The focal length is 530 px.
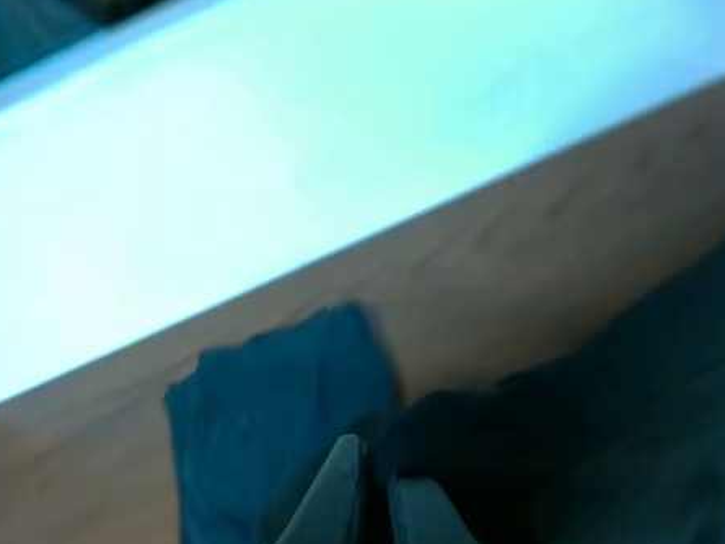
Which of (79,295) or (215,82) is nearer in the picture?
(215,82)

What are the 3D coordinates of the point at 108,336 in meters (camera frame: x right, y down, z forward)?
(-0.383, 0.097, 0.806)

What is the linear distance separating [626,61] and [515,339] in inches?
16.10

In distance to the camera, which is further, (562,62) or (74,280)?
(74,280)

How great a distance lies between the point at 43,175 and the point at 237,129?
0.227 metres

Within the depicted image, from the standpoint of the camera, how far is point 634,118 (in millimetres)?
755

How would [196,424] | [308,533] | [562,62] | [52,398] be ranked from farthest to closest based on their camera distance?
[52,398] > [562,62] > [196,424] > [308,533]

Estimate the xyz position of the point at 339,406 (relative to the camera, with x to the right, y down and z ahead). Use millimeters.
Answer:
(-23, 135, 531)

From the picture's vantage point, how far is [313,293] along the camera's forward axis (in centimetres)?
75.7

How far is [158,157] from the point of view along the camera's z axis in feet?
2.082

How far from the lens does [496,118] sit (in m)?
0.705

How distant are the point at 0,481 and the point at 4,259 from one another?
0.316 meters

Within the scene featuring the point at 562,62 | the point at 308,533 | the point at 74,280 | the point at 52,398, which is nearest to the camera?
the point at 308,533

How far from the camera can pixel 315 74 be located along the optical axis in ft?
1.999

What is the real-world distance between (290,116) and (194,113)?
4.32 inches

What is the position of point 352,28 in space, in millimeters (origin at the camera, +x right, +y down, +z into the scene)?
(-10, -269, 585)

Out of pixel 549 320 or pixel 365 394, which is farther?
pixel 549 320

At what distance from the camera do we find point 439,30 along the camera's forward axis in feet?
1.993

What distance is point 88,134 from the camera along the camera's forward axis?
599 mm

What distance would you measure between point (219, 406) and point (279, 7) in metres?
0.429

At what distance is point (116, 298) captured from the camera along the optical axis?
761 mm

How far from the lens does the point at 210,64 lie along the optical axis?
0.577 metres

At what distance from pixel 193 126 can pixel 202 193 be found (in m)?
0.092
